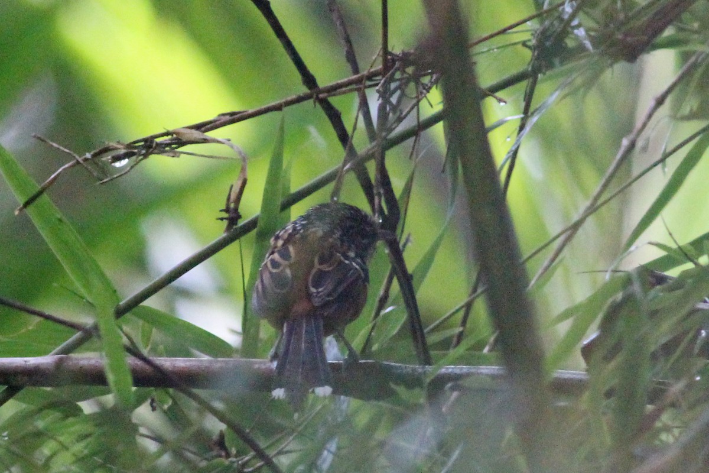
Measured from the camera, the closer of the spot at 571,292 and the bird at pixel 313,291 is the spot at 571,292.
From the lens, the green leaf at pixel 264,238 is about 20.3 inches away.
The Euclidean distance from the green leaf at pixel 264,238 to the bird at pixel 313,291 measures 2.6 inches.
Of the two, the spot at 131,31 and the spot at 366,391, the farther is the spot at 131,31.
